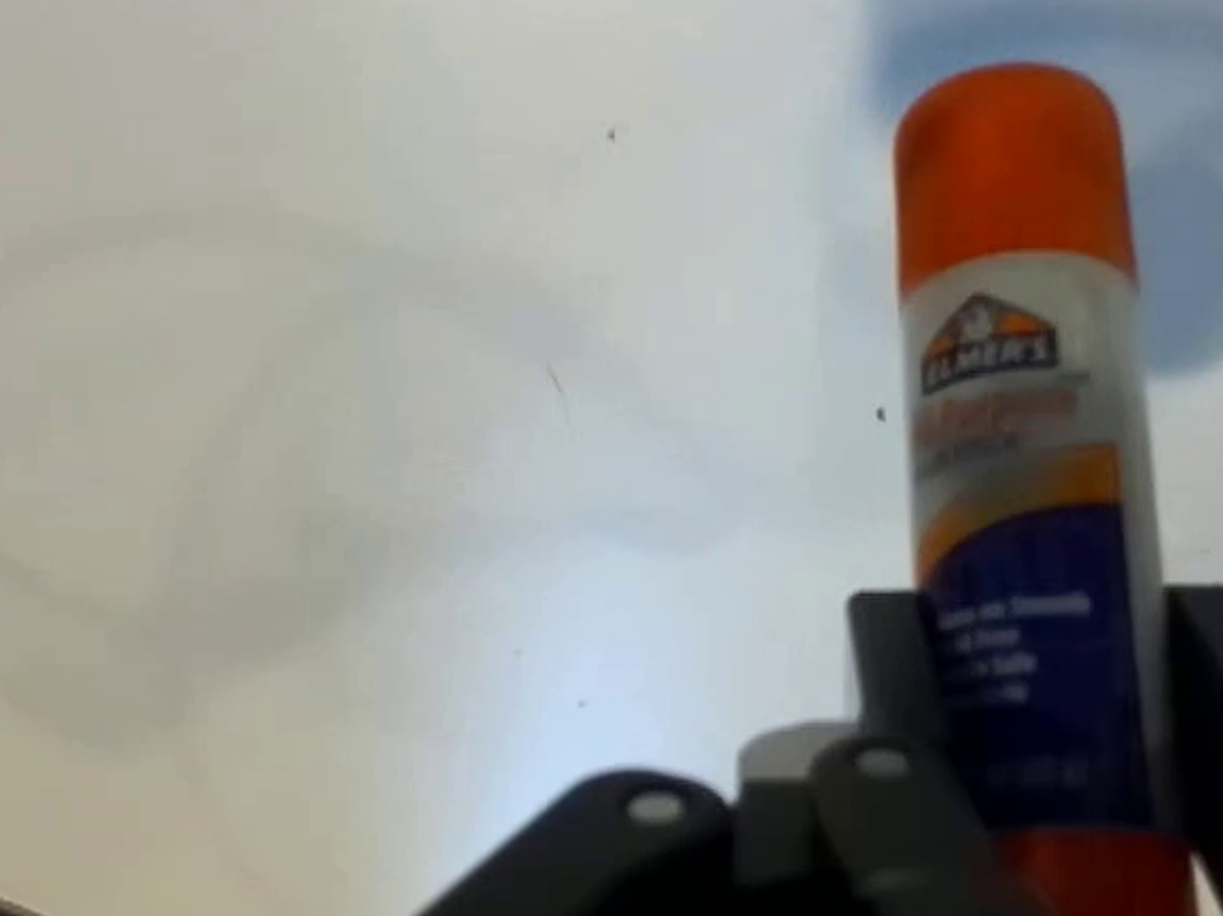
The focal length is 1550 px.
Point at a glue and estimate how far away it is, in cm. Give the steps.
Position in the image: (1026, 448)
Endpoints: (915, 557), (1156, 534)
Size in the image = √((1156 - 915)² + (557 - 534)²) = 242 px
True size ≈ 2.5 cm
Depth = focal length · true size / size in the image = 1550 · 2.5 / 242 = 16.0 cm
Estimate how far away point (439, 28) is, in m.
0.238
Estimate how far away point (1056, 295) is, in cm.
17.1
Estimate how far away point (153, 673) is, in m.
0.311
